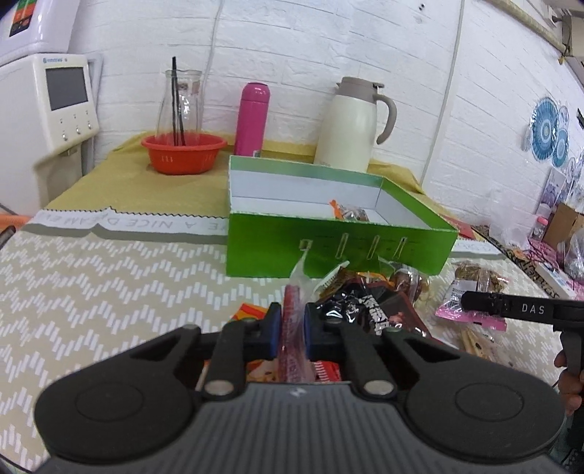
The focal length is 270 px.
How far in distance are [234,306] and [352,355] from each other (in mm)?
165

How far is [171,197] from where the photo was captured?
38.1cm

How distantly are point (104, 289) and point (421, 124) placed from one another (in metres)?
0.819

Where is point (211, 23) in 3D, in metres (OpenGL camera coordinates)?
(-0.205, 0.504, -0.451)

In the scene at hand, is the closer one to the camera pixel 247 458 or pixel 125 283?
pixel 247 458

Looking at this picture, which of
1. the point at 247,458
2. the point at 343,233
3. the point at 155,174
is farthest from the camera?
the point at 155,174

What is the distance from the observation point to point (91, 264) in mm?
215

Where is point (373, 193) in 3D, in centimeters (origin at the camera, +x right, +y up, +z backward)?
(13.2, 8.9, -47.7)

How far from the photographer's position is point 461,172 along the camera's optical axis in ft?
2.610

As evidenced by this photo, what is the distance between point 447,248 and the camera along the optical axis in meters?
0.310

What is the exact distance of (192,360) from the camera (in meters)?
0.077

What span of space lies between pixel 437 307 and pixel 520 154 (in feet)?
3.346

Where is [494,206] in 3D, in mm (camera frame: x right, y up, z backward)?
(754, 141, -862)

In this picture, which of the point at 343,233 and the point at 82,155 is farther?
the point at 82,155

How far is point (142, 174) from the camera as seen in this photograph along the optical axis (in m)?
0.447

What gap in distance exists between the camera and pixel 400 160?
73.7 cm

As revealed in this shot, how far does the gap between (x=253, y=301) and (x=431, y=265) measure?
8.89 inches

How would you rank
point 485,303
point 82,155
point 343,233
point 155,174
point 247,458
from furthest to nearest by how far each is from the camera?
point 82,155 → point 155,174 → point 343,233 → point 485,303 → point 247,458

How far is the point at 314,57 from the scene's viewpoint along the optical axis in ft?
1.789

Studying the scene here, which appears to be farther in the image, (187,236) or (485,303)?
(187,236)

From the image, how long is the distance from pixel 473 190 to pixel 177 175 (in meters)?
0.954

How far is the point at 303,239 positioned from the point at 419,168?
667mm

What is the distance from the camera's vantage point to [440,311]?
0.235 metres
